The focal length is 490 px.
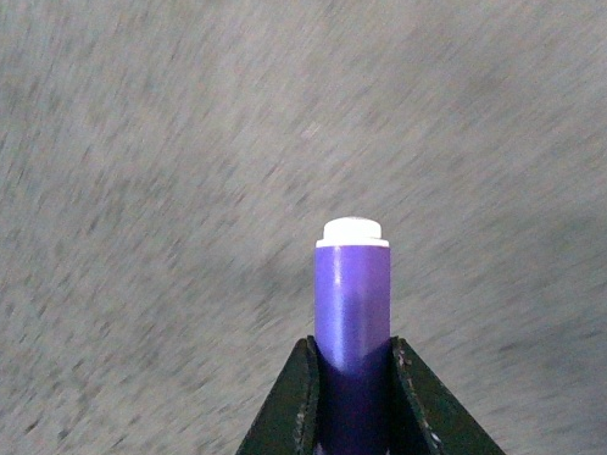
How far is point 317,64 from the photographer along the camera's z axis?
235 millimetres

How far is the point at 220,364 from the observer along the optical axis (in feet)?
0.572

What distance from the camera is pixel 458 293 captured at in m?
0.198

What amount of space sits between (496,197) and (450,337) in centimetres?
7.0

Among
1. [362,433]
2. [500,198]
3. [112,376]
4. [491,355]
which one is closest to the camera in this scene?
[362,433]

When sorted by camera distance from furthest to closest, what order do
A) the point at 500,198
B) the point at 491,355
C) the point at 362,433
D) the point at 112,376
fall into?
the point at 500,198 → the point at 491,355 → the point at 112,376 → the point at 362,433

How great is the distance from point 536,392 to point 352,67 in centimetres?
16.4

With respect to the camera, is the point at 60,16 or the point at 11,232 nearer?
the point at 11,232

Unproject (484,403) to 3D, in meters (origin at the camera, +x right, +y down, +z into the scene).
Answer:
(0.069, 0.067, 0.182)

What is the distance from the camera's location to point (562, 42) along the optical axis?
262 millimetres

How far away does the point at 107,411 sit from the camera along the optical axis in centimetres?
16.3

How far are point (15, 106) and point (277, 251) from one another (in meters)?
0.127

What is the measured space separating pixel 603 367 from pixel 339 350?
158 mm

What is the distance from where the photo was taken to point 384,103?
23.1cm

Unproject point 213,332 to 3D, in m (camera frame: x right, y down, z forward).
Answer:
(-0.033, 0.039, 0.179)

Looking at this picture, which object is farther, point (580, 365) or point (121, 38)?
point (121, 38)

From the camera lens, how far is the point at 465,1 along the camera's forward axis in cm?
26.4

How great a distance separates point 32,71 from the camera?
0.214m

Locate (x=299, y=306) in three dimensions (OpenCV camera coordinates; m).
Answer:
(-0.002, 0.031, 0.187)

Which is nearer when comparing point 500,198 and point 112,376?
point 112,376

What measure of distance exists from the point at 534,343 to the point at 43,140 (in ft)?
0.712

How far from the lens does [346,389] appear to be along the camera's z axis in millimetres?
86

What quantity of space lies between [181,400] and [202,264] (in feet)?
0.168
